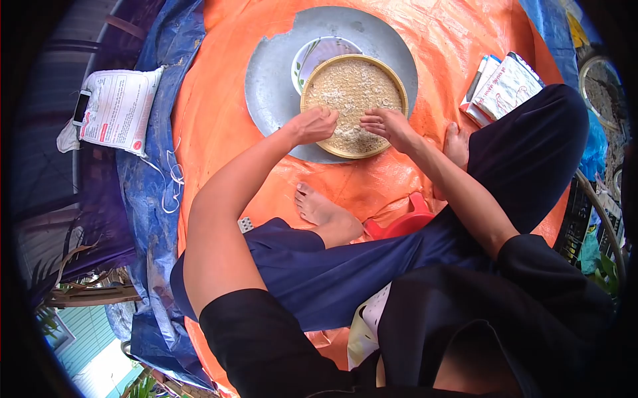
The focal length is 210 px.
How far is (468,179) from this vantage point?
287 millimetres

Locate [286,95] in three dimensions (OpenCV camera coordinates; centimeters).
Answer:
(-12.0, -28.9, 55.2)

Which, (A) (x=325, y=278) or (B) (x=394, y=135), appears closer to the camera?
(A) (x=325, y=278)

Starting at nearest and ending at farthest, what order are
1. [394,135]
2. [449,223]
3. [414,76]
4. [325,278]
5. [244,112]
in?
[325,278] → [449,223] → [394,135] → [414,76] → [244,112]

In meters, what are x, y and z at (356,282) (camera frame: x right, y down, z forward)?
(0.045, 0.137, 0.289)

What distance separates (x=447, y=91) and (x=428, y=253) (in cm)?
47.9

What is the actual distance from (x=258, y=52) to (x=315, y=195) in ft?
1.553

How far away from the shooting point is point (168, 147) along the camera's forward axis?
0.629 meters

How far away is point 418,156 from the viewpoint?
0.359 m

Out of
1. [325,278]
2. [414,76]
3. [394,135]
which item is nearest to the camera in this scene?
[325,278]

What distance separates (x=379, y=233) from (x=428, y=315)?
34.0 centimetres

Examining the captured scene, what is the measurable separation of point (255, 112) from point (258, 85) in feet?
0.293

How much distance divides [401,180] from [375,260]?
0.324m

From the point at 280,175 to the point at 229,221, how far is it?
418mm

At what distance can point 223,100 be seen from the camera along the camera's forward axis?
1.898 ft

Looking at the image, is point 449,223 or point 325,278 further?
point 449,223

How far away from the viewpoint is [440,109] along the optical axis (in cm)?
51.0

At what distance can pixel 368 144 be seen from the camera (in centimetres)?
52.3

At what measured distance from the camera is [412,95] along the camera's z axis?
1.590ft

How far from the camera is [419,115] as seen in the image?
0.519m

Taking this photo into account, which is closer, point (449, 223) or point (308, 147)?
point (449, 223)

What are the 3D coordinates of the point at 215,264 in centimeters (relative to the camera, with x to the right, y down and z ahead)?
(-10.3, 6.7, 16.2)

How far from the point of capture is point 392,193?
0.569 meters
